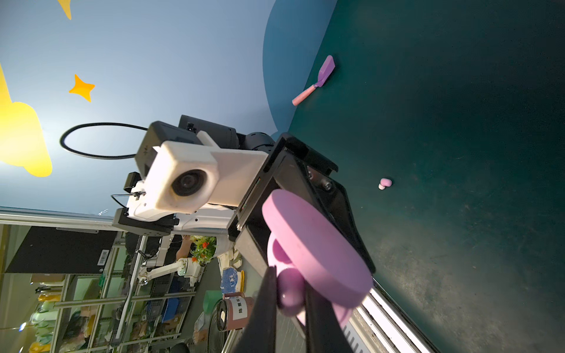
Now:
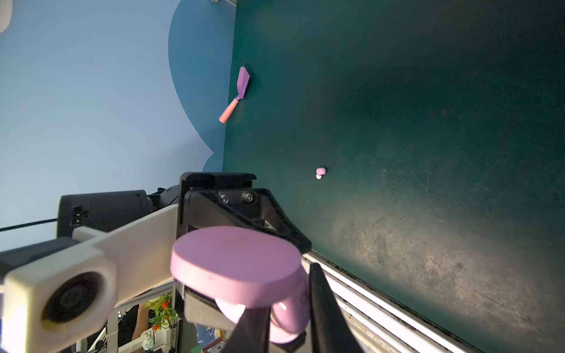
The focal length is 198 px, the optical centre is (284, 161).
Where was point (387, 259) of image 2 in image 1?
[437, 299]
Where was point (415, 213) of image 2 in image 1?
[492, 266]
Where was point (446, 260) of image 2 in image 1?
[519, 333]
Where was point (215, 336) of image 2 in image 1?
[235, 289]
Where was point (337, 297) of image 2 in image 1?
[364, 311]
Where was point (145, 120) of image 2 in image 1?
[231, 85]
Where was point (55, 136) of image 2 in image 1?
[166, 81]
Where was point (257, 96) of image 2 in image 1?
[336, 88]
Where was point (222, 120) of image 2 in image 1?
[294, 102]
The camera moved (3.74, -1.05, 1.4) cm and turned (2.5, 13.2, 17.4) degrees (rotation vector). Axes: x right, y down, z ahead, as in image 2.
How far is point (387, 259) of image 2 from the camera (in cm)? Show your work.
In image 1: (437, 299)
Lens distortion: small, but non-square pixels can throw off triangulation
Estimated depth ≈ 33.6 cm
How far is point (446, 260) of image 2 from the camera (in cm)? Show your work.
In image 1: (519, 333)
Lens distortion: small, but non-square pixels can throw off triangulation
Estimated depth ≈ 28.0 cm
